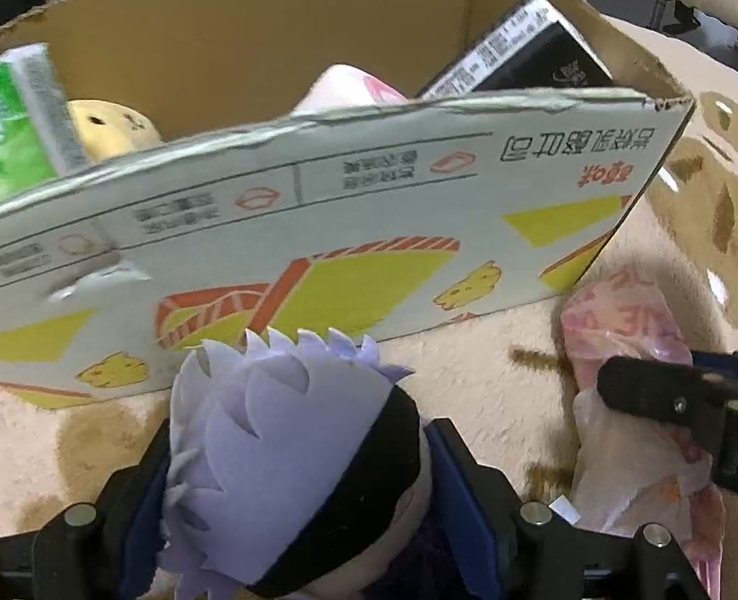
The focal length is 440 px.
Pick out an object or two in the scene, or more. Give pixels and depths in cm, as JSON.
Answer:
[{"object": "plush doll", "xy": [292, 468], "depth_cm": 8.4}, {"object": "cardboard box", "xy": [385, 245], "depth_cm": 11.5}, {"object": "yellow plush", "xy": [109, 125], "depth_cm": 13.9}, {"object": "black box", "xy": [520, 54], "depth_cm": 11.0}, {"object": "pink plush", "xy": [350, 88], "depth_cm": 13.0}]

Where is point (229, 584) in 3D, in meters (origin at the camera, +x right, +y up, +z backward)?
(-0.029, -0.063, -0.080)

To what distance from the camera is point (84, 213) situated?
0.230 feet

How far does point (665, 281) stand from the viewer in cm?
19.5

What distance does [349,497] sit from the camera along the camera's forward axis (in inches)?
3.36

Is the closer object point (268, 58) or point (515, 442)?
point (515, 442)

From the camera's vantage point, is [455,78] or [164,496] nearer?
[164,496]

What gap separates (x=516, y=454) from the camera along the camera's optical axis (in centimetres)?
15.2

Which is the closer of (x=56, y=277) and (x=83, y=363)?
(x=56, y=277)

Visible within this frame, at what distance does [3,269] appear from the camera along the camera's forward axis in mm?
73

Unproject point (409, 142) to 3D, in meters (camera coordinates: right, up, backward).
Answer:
(0.009, 0.031, -0.084)

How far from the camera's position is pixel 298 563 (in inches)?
3.14

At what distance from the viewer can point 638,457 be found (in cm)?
12.0

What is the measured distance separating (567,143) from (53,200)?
11.4cm

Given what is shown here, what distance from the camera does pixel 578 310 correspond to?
0.543 ft

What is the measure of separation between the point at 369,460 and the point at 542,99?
8.6cm

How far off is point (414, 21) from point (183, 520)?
23.5 centimetres

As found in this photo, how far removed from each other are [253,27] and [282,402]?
17.7 cm
